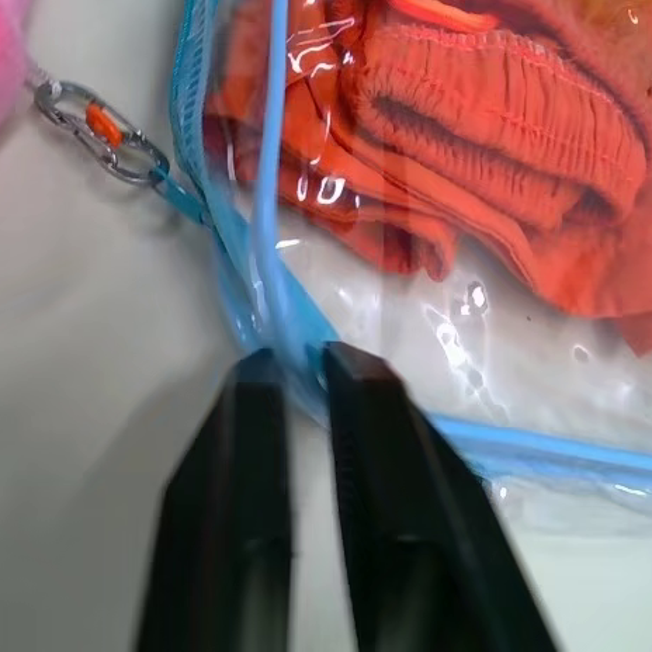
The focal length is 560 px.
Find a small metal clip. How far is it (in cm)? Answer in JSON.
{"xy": [117, 145], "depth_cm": 12.8}
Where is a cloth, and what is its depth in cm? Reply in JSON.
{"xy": [545, 135], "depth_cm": 12.6}
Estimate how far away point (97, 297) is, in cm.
12.1
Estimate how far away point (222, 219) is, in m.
0.107
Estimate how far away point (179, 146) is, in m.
0.118
